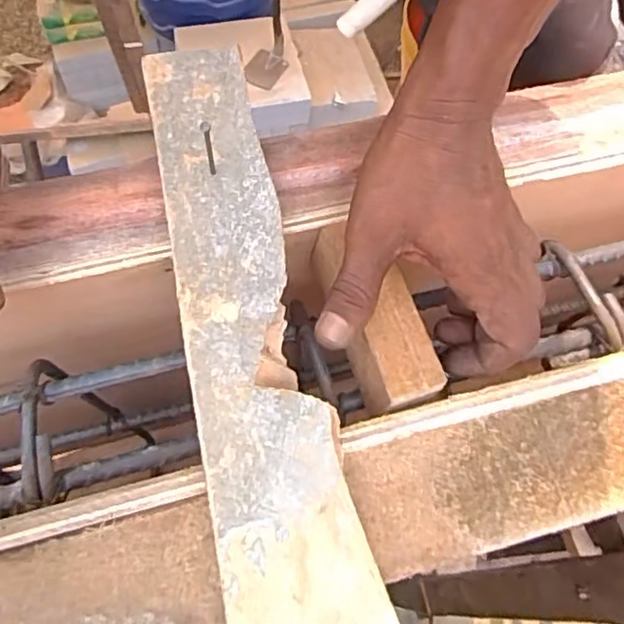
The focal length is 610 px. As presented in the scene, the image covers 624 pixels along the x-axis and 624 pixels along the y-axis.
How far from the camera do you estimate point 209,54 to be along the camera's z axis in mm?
350

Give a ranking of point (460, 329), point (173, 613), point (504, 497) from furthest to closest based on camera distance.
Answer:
point (460, 329) → point (504, 497) → point (173, 613)

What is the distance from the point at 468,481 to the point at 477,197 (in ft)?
0.441

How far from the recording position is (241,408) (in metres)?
0.291

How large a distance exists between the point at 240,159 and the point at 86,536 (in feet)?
0.653

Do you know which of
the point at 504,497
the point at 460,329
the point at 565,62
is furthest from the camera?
the point at 565,62

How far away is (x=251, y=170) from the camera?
0.331 meters

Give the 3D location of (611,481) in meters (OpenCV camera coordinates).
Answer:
(0.141, 0.076, 0.315)

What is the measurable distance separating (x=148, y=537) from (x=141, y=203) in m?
0.171

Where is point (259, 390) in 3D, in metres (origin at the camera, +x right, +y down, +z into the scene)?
(-0.025, 0.034, 0.294)

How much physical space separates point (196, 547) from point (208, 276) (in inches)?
4.84

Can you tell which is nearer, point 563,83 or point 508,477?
point 508,477

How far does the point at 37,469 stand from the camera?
322 millimetres

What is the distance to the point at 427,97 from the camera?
277 mm

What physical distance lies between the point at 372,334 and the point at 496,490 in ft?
0.296

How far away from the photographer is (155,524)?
0.292 metres

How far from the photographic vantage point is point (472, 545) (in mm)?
300

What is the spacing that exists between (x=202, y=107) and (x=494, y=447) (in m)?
0.241

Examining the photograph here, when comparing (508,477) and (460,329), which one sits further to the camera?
(460,329)

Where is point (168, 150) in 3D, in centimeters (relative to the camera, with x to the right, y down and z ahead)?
(-8.2, -9.3, 33.0)

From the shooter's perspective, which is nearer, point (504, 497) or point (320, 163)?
point (504, 497)

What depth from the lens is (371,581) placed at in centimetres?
27.4

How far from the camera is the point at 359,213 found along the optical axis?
29.4 centimetres
